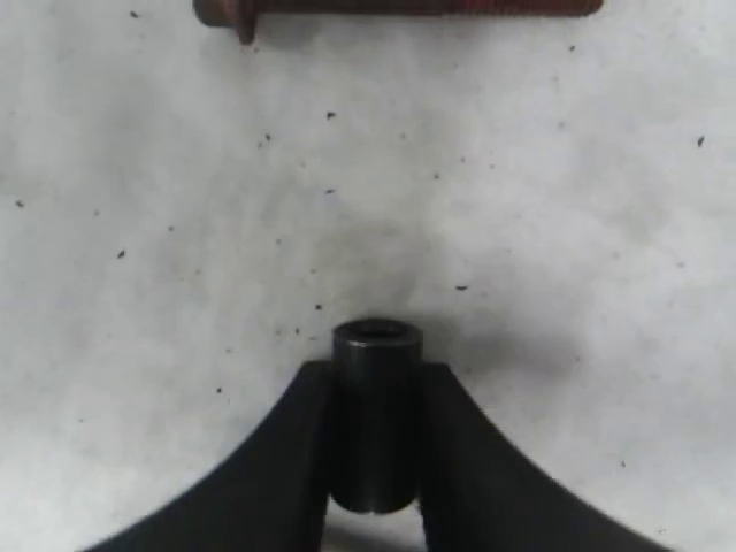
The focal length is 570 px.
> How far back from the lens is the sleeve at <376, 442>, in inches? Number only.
4.1
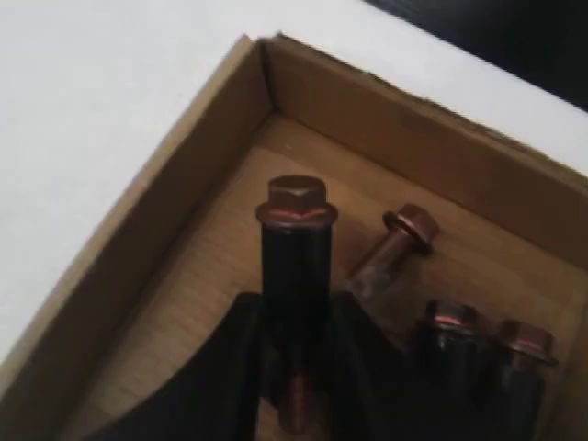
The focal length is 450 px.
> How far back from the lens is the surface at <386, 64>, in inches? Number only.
7.7
